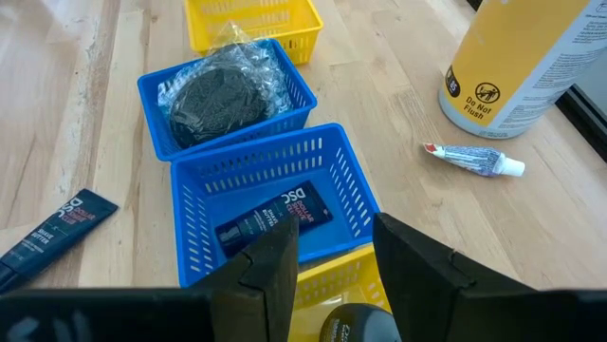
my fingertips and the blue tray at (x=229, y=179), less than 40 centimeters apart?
Yes.
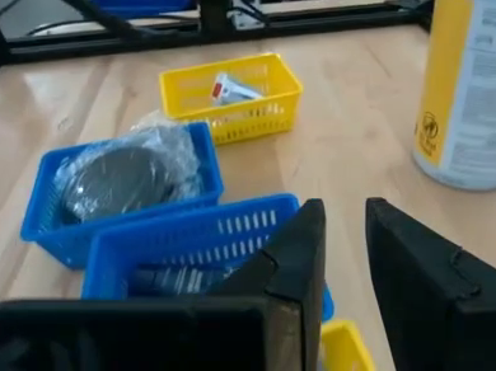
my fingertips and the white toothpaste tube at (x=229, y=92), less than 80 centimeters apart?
Yes.
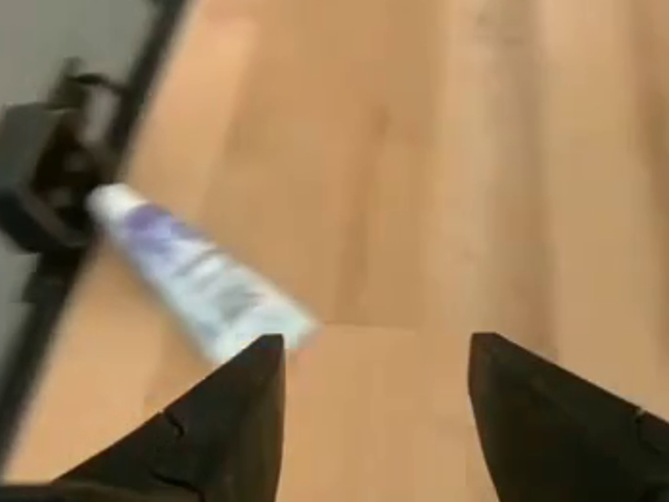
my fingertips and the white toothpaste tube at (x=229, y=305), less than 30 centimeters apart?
Yes.
